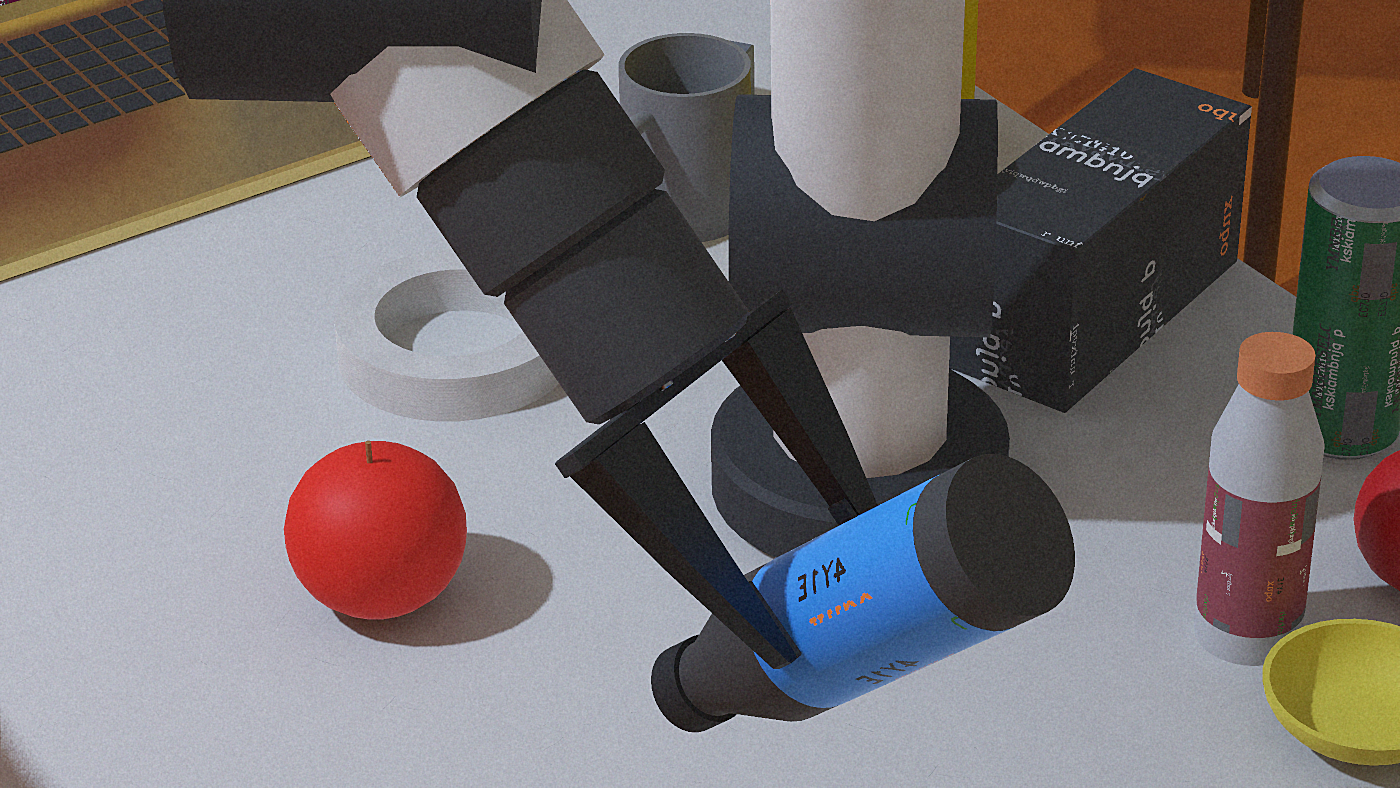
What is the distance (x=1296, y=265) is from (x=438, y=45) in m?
1.882

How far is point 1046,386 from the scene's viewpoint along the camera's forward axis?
1.506 meters

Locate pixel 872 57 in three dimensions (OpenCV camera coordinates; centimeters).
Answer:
(6.8, -13.2, 126.5)

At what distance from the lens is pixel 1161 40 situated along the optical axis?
10.115 ft

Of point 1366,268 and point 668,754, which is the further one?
point 1366,268

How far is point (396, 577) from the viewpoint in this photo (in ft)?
4.426

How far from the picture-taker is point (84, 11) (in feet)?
5.992

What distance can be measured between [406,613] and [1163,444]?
14.27 inches

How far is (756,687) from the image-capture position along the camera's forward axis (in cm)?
101.5

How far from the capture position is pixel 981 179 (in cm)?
132.6

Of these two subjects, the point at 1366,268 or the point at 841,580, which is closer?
the point at 841,580

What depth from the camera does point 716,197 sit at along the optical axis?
63.97 inches

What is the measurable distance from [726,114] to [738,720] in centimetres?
38.6

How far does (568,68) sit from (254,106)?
78.7cm

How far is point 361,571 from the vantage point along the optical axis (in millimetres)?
1346

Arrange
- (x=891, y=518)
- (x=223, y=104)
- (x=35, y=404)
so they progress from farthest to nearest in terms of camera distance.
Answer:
(x=223, y=104) > (x=35, y=404) > (x=891, y=518)

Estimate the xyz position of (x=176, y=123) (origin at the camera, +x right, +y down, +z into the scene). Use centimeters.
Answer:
(-27.9, -14.4, 172.0)
